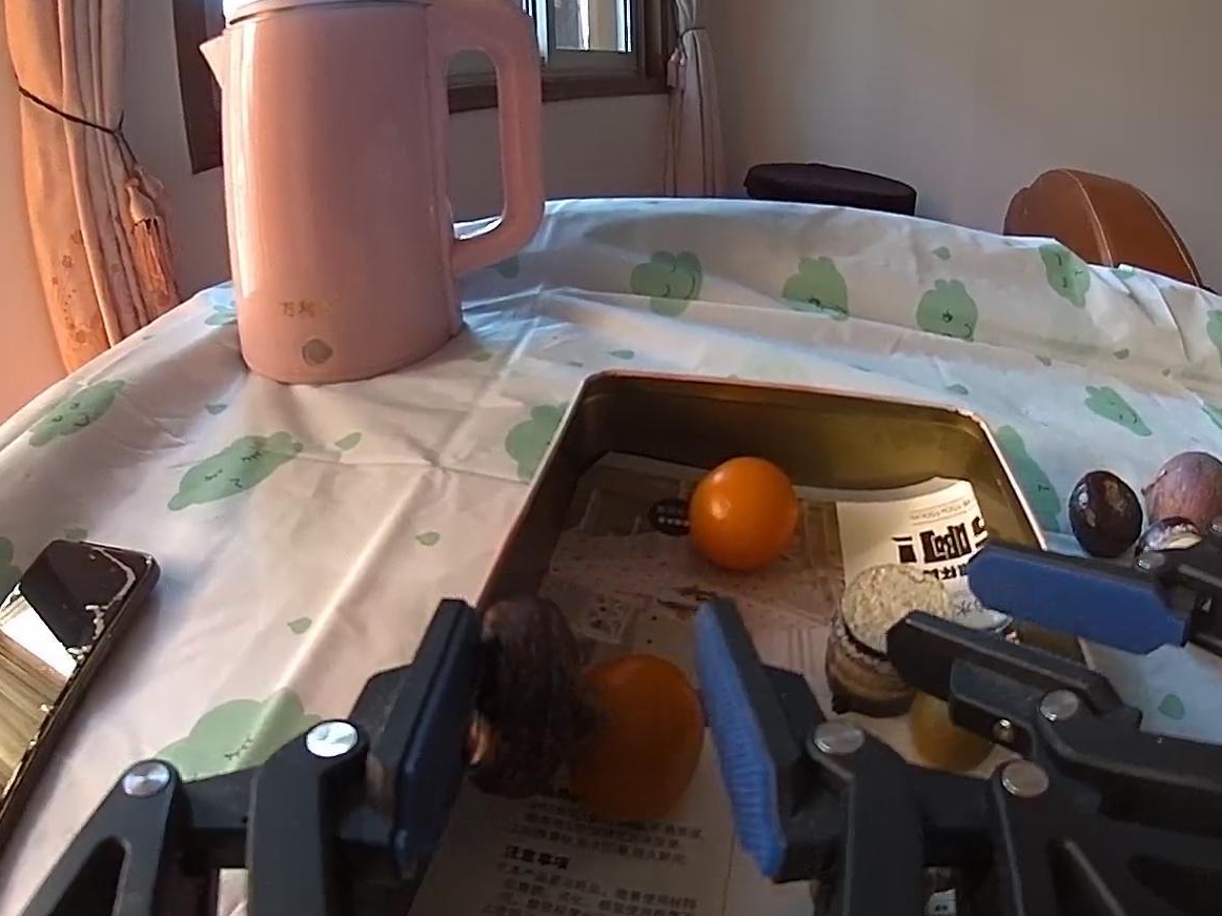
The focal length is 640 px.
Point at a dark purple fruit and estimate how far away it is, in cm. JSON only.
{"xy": [1102, 505], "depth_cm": 19.6}
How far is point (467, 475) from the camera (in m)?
0.255
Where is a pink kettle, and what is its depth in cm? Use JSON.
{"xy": [348, 258], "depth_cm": 31.1}
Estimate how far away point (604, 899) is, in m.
0.119
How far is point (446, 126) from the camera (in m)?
0.323
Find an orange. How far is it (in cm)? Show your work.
Location: (746, 510)
Edge pixels: (744, 456), (744, 569)
Size in the image = 569 - 456 = 113 px
Physical size ≈ 3.6 cm
Depth = focal length · physical size / size in the image = 640 · 3.6 / 113 = 20.4 cm
